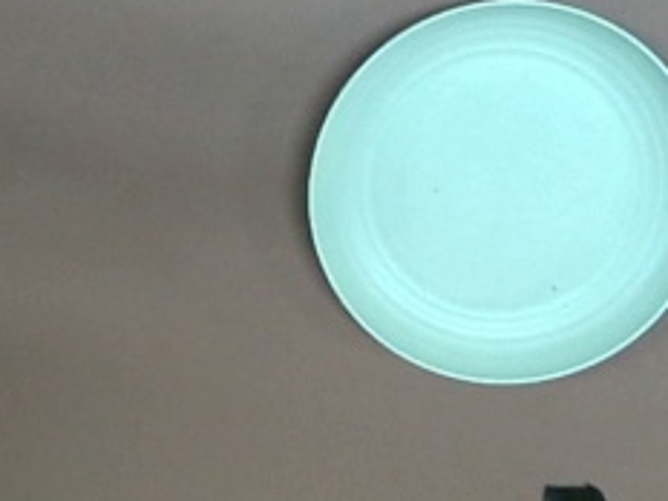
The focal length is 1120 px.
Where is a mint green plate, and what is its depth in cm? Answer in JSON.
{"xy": [508, 179], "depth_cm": 63.6}
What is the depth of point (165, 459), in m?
0.690
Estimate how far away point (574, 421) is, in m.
0.666
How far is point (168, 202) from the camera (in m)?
0.658
